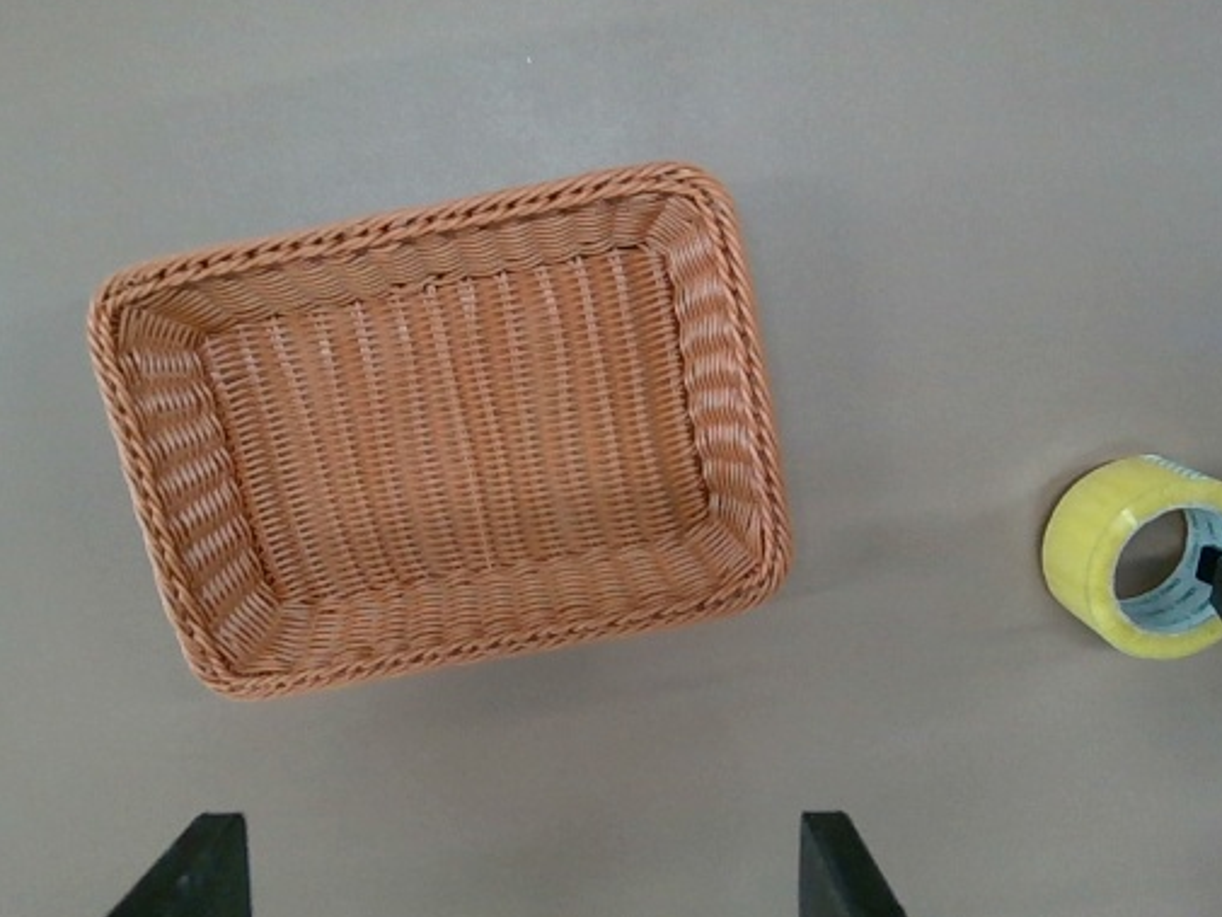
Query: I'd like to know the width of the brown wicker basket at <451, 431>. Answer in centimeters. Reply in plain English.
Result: The real width of the brown wicker basket at <451, 431> is roughly 23.8 cm.
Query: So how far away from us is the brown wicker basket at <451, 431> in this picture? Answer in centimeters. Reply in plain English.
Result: The brown wicker basket at <451, 431> is at a depth of 55.0 cm.
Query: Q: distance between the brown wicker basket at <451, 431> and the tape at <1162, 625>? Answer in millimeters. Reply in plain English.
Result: Taking depth into account, the brown wicker basket at <451, 431> and the tape at <1162, 625> are 434 mm apart.
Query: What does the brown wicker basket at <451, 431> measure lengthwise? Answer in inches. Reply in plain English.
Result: Judging from the image, the brown wicker basket at <451, 431> is about 13.4 in long.
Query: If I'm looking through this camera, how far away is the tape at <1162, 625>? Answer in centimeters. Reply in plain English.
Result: The tape at <1162, 625> is at a depth of 54.9 cm.
